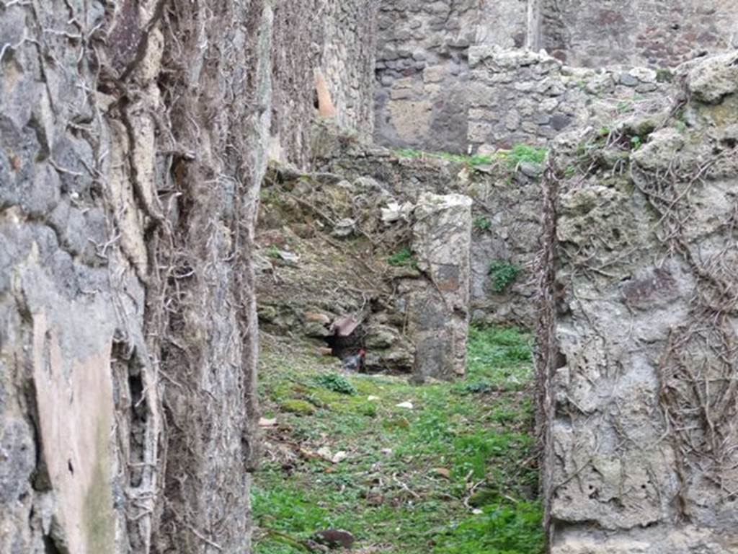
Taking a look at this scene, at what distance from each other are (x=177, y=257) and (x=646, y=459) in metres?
1.77

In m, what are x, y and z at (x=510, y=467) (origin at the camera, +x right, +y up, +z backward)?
(0.71, -0.96, -6.22)

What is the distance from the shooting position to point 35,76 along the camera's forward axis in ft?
8.05

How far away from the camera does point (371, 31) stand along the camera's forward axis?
1449cm

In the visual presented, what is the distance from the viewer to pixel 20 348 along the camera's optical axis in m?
2.34

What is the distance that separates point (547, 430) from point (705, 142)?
1367mm

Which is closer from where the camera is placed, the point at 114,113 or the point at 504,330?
the point at 114,113

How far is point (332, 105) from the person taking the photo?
475 inches

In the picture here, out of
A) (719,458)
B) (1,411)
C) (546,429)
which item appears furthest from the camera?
(546,429)

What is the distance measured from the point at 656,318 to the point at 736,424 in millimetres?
443

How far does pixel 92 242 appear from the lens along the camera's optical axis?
2848 millimetres

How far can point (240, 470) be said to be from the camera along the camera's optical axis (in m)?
4.24

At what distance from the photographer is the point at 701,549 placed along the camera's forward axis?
4.22 meters

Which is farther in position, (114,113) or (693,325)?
(693,325)

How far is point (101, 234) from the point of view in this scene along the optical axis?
2.92 meters

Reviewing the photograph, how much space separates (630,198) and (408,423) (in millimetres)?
3045

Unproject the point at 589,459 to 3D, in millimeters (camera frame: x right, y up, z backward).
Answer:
(760, -628, -4285)

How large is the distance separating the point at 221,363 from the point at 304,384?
3646 millimetres

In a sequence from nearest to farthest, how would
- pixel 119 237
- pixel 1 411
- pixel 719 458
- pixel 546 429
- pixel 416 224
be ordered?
1. pixel 1 411
2. pixel 119 237
3. pixel 719 458
4. pixel 546 429
5. pixel 416 224

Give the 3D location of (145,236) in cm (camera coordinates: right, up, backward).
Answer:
(-60, 11, -336)

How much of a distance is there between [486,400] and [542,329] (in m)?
1.72

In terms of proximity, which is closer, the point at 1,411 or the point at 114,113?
the point at 1,411

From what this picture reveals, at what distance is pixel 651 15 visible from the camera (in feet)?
54.2
